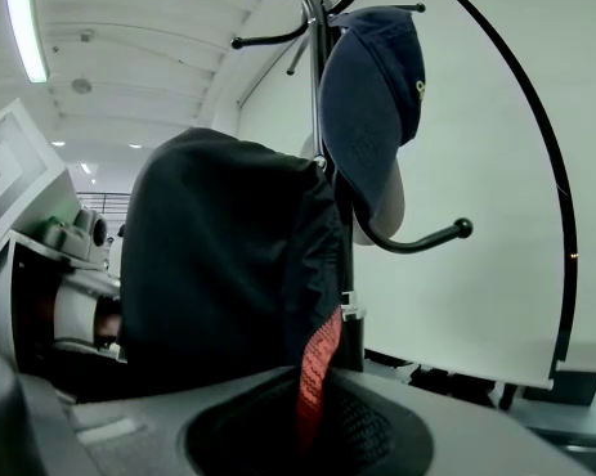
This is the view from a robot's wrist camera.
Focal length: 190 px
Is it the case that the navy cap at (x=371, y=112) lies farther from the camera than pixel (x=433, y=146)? Nope
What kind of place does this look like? It looks like an indoor room with white walls and ceiling lights.
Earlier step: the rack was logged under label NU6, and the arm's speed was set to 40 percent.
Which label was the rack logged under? NU6
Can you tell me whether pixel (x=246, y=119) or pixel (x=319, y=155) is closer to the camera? Pixel (x=319, y=155)
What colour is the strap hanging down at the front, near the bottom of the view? The strap is red.
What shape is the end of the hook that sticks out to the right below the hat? It ends in a small round ball.
